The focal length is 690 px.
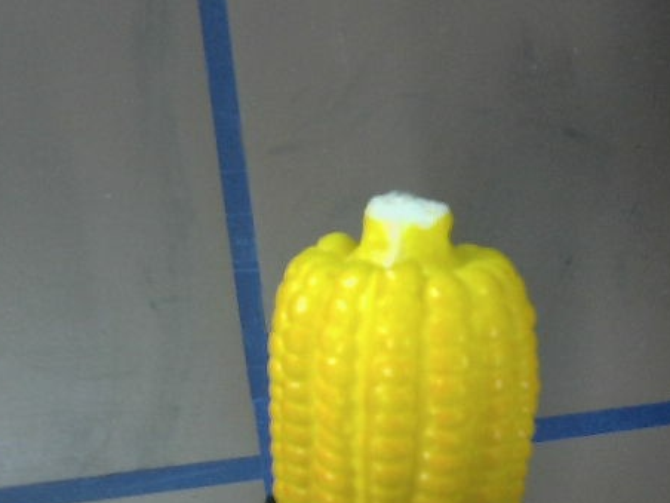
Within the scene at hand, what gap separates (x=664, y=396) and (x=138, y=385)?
0.795 ft

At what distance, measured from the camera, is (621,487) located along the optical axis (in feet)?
1.043

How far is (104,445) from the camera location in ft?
1.014

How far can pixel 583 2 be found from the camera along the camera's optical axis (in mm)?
297

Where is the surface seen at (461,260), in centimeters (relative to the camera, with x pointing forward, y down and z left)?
(11.7, 0.2, -2.2)

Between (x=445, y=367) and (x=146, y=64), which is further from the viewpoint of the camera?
(x=146, y=64)

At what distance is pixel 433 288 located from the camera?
110mm

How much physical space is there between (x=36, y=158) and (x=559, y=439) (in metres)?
0.266

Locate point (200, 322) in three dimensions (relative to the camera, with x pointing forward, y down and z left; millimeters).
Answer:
(306, 32, 60)

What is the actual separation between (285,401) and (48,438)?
0.235m

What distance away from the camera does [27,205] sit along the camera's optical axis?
29.9cm

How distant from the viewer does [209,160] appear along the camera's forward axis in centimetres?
29.9

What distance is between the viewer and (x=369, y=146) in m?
0.301

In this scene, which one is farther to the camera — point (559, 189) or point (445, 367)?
point (559, 189)

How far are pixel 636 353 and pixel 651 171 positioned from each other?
0.083m

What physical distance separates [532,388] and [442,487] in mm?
23

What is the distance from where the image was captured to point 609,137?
0.996 ft

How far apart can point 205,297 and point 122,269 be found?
0.038 meters

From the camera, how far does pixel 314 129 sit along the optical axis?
299 mm

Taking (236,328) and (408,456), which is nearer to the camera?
(408,456)

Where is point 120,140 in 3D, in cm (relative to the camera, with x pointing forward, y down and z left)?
(29.8, -4.8, 9.2)
